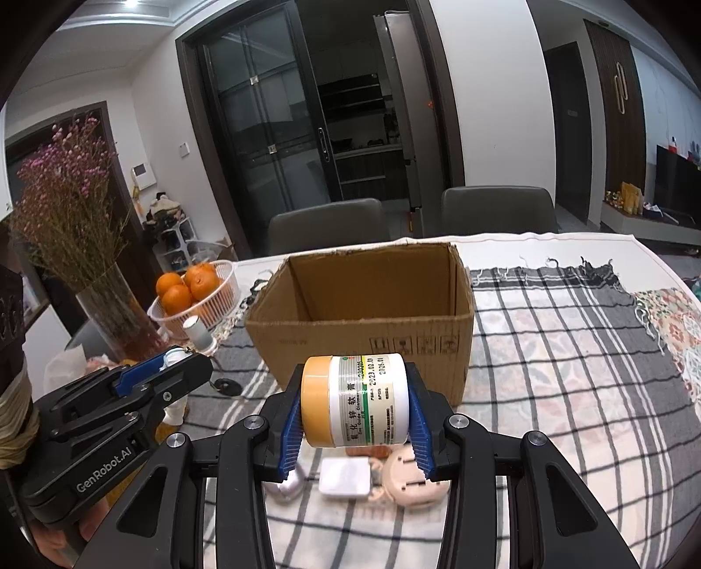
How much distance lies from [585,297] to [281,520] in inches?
23.53

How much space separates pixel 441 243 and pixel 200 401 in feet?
1.448

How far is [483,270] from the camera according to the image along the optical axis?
51.5cm

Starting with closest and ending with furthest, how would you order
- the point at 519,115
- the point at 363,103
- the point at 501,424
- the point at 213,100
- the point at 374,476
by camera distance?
the point at 374,476
the point at 501,424
the point at 519,115
the point at 213,100
the point at 363,103

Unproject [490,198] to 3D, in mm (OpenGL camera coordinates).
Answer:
(388, 293, -662)

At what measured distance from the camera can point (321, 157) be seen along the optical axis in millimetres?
1415

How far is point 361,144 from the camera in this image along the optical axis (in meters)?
3.168

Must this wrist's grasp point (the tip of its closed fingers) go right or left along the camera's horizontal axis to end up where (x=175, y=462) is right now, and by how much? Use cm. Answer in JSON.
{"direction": "left", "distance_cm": 5.2}

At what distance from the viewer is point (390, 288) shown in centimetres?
37.6

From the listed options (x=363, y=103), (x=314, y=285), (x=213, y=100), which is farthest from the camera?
(x=363, y=103)

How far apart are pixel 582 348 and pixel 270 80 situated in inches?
71.75

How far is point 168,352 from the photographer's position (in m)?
0.134

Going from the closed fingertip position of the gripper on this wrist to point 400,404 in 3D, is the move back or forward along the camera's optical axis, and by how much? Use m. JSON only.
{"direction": "back", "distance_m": 0.040}

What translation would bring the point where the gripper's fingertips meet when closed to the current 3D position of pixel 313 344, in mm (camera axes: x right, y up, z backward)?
(-41, -5, -130)

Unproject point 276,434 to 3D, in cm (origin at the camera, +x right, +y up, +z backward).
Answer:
(-2.4, -4.0, -7.2)

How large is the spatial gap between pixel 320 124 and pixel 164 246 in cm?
138.2

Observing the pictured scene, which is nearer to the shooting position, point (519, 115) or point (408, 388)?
point (408, 388)

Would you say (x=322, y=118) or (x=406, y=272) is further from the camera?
(x=322, y=118)

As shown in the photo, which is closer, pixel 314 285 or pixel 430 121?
pixel 314 285

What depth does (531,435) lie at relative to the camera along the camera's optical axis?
0.210 ft

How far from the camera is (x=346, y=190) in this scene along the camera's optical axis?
10.875ft

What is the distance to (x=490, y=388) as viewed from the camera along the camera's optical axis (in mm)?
304

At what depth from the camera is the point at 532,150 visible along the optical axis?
1.070 metres

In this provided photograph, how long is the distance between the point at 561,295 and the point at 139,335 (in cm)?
83.8

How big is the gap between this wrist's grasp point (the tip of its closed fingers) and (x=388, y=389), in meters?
0.040

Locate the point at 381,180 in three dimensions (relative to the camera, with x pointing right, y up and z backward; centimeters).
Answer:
(33.7, 152.1, -315.9)

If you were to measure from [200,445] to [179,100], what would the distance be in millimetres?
2052
